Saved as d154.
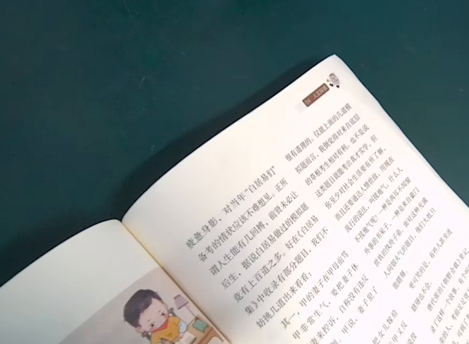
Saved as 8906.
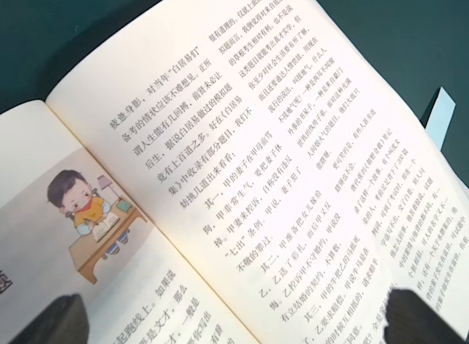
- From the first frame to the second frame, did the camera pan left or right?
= right
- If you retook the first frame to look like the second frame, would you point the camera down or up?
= down
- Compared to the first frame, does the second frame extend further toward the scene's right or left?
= right
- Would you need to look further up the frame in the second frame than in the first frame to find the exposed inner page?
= yes
